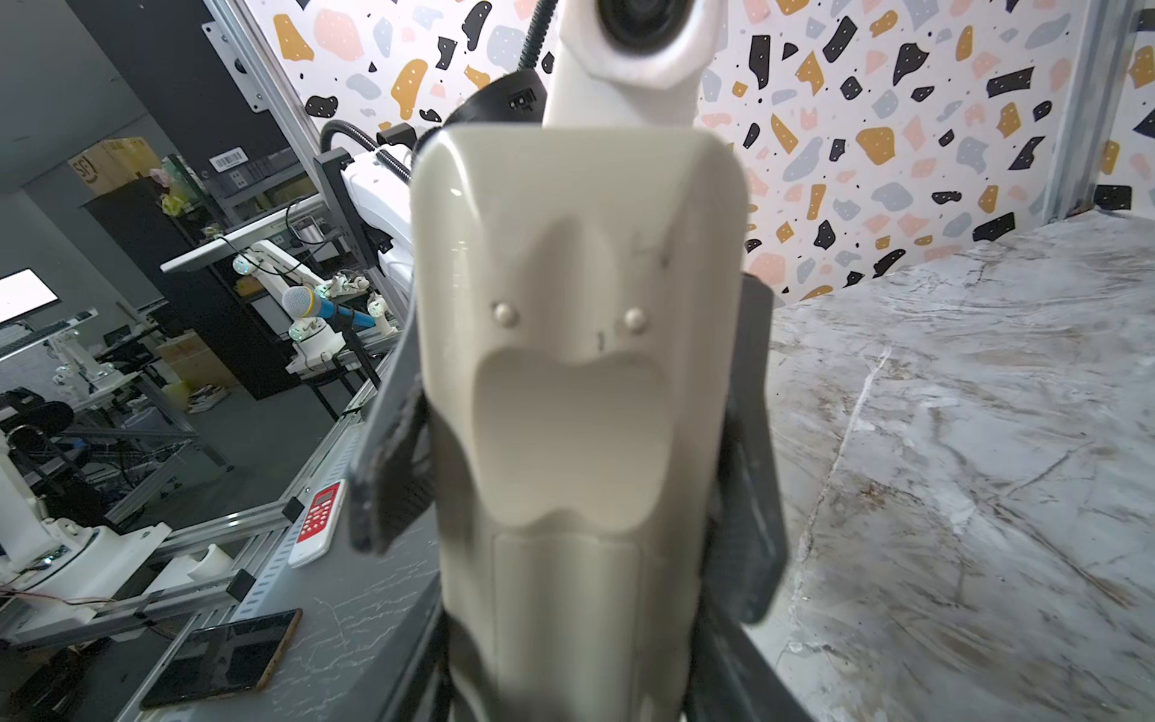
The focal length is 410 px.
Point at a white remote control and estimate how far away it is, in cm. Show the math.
Position in the image: (319, 527)
Opposite edges: (304, 564), (337, 482)
Size in the image = √((337 - 304)² + (564 - 482)²) = 88 px
Real size ≈ 12.6 cm
Depth = focal length × real size / size in the image = 410 × 12.6 / 88 = 58.7 cm
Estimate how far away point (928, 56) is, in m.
0.535
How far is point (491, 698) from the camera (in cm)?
7.4
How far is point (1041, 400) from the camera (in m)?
0.373
